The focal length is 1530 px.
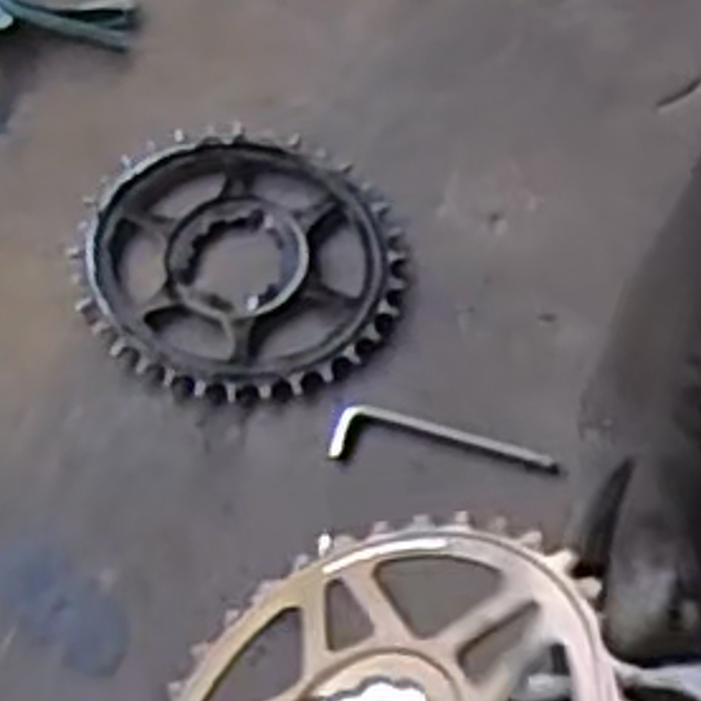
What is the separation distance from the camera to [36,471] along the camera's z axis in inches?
23.02

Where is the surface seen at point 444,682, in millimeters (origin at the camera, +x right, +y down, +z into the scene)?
(23, 81, 385)

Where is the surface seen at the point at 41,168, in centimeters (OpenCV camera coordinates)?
(-13.4, -7.9, 65.3)

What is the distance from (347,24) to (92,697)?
322 millimetres

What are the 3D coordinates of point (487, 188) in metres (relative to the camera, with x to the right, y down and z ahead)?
(0.058, -0.069, 0.649)

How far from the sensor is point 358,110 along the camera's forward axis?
66.8cm

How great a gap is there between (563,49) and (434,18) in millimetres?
61

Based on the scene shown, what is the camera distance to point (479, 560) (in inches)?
15.97

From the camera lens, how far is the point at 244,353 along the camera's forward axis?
607 mm

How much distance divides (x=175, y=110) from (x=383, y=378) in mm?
159

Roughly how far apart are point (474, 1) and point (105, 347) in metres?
0.242

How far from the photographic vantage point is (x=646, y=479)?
327mm

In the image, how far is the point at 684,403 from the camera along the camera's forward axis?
32.9cm

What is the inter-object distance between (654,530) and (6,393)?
337mm

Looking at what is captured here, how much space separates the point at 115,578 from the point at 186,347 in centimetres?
9.5

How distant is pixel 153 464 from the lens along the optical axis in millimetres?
584

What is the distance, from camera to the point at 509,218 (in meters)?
0.644

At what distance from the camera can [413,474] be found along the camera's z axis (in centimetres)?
58.5
